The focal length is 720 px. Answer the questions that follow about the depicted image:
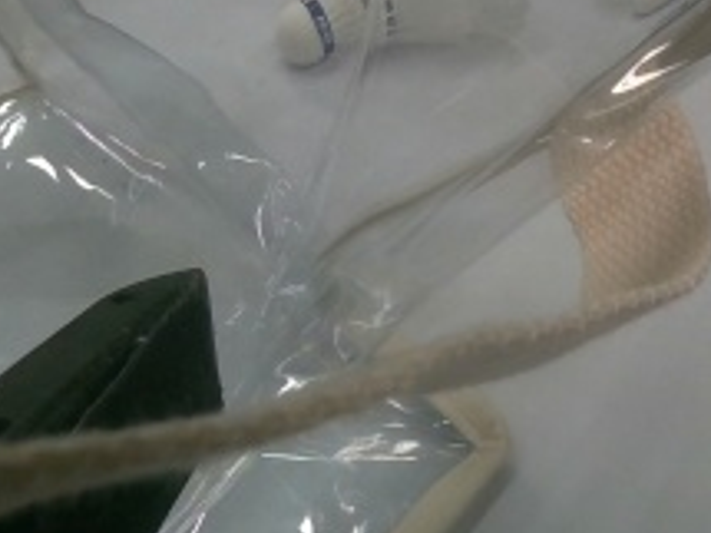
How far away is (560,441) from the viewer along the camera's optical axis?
0.187m

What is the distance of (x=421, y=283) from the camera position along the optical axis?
0.227 meters

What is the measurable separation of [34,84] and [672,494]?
0.901ft

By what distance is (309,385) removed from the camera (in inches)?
7.69

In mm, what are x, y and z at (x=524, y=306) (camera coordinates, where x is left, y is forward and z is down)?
(-53, 220, 12)

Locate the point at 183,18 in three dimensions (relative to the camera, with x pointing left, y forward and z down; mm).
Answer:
(77, 344, -114)

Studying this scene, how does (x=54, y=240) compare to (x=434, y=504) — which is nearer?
(x=434, y=504)

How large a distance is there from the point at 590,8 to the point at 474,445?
0.895 ft

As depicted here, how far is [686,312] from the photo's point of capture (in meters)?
0.217

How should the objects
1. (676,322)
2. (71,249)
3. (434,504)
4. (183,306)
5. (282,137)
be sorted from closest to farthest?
(183,306) < (434,504) < (676,322) < (71,249) < (282,137)

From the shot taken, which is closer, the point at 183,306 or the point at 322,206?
the point at 183,306

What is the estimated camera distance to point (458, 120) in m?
0.290

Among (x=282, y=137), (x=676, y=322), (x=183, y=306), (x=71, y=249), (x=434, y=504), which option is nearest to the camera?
(x=183, y=306)

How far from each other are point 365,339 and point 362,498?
50mm

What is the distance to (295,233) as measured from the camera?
0.802ft

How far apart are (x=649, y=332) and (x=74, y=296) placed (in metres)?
0.173

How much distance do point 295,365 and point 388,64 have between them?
0.552ft

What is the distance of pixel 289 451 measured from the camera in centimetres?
18.4

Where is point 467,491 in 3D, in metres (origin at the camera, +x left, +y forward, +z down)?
(-0.027, 0.169, 0.053)

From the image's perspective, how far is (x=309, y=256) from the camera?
237 millimetres

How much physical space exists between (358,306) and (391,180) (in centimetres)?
6.1

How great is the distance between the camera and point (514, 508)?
0.176m

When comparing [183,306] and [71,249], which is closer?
[183,306]
